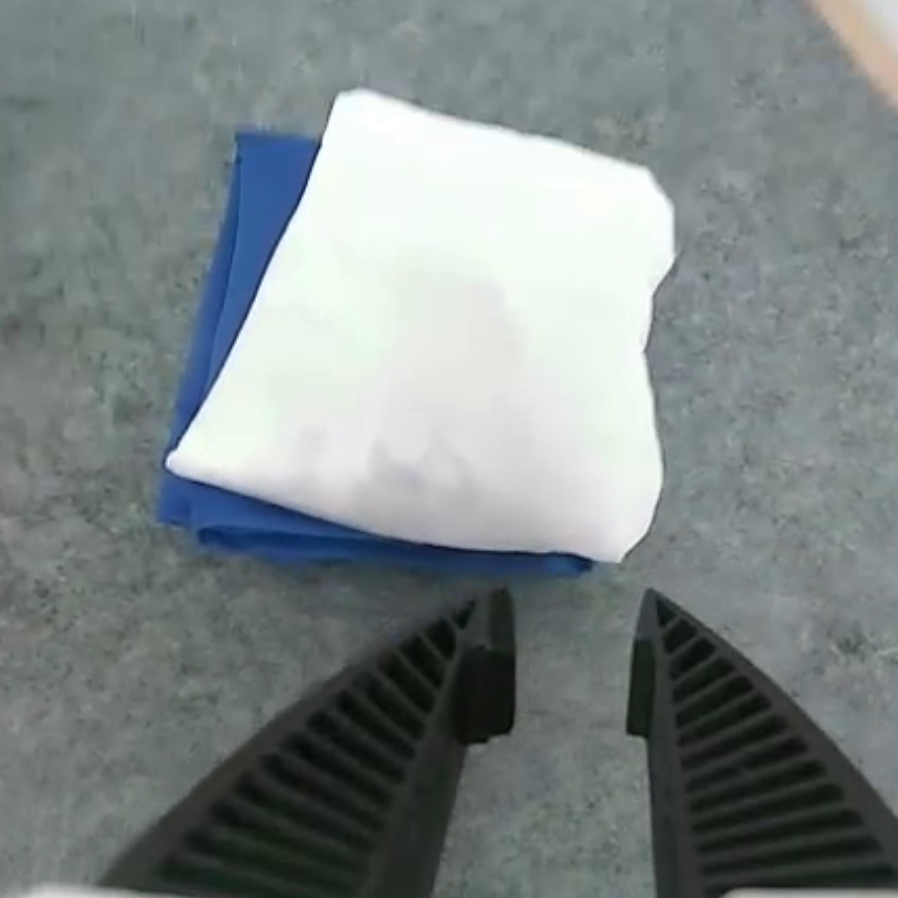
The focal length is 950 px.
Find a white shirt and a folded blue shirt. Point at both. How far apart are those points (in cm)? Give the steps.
White shirt: at (455, 361), depth ≈ 27.9 cm
Folded blue shirt: at (254, 235), depth ≈ 29.2 cm
Gap across the image ≈ 7.4 cm
Depth gap = 29.2 - 27.9 = 1.3 cm
Straight-line distance = √(gap across the image² + depth gap²) = √(7.4² + 1.3²) = 7.5 cm
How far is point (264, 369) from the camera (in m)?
0.267
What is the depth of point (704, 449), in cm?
33.4
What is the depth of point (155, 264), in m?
0.299
